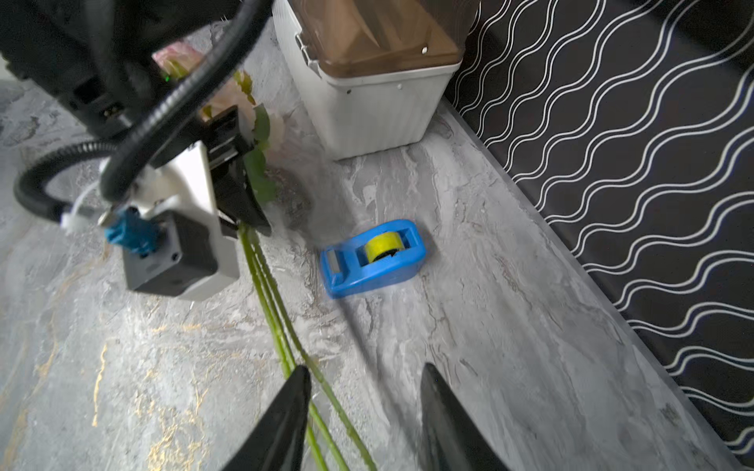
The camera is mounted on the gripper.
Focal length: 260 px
* **fingers to the yellowish roll forward along the tool axis:** 18.2 cm
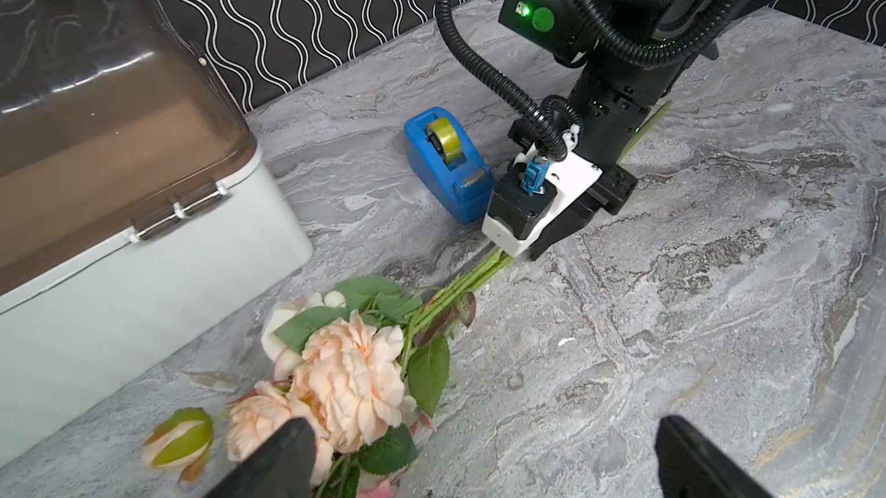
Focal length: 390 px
* **fingers to the peach flower at (348, 380) forward along the tool axis:** 8.8 cm
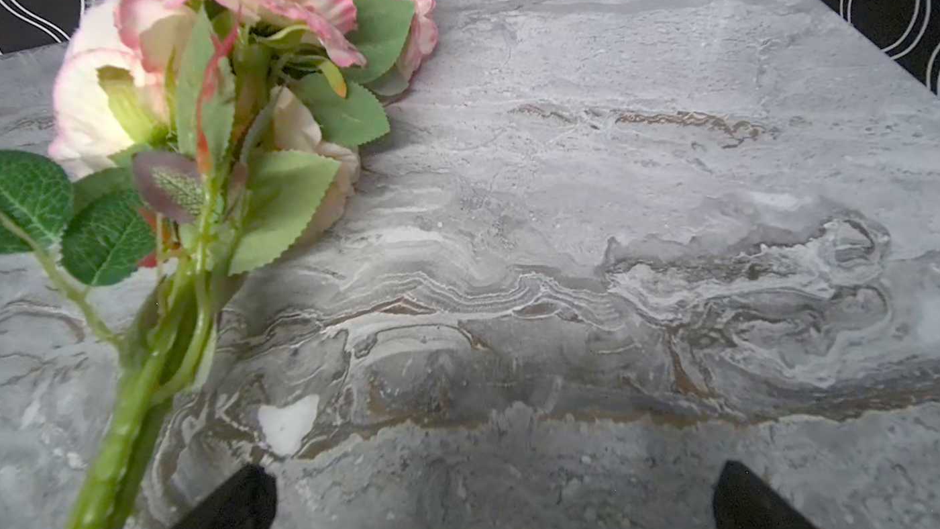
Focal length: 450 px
* **fingers to the bouquet forward along the tool axis:** 8.6 cm
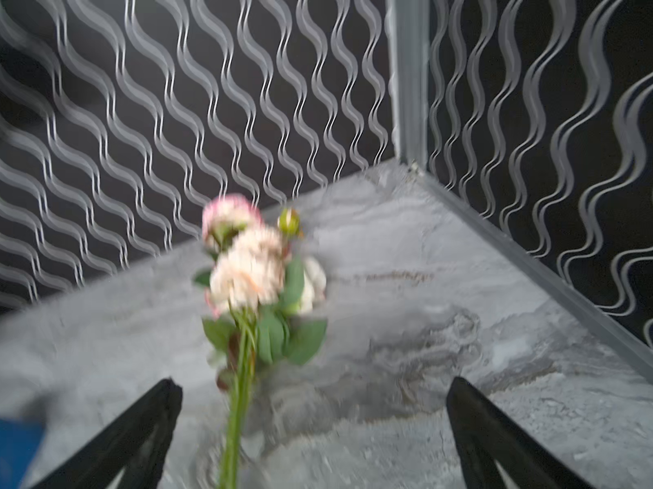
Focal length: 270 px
* **fingers to the bouquet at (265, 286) forward along the tool axis:** 15.3 cm
